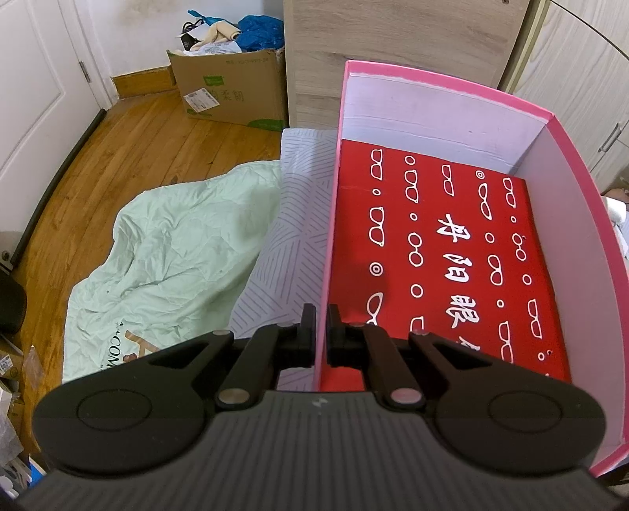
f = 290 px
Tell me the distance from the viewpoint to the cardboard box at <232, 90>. 708 millimeters
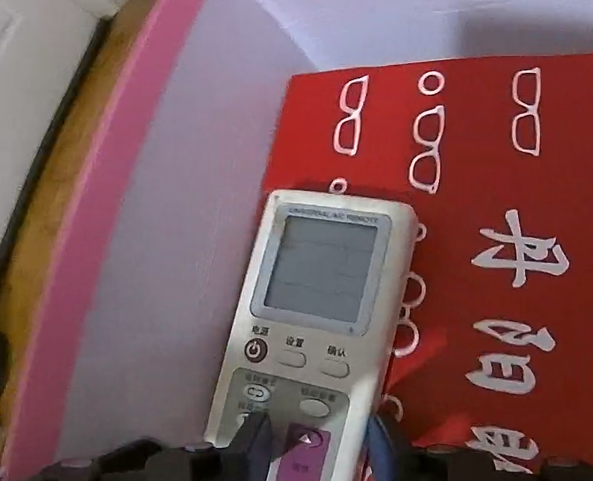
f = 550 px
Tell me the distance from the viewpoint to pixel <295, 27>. 233 millimeters
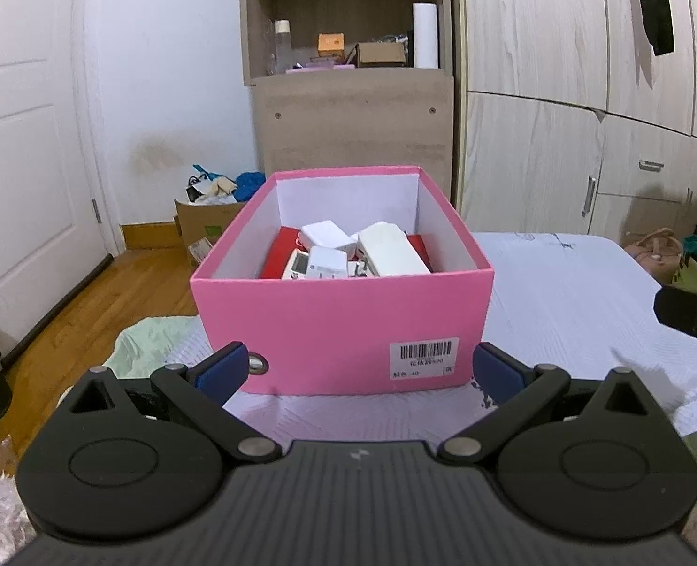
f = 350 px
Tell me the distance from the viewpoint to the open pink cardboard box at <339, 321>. 231 millimeters
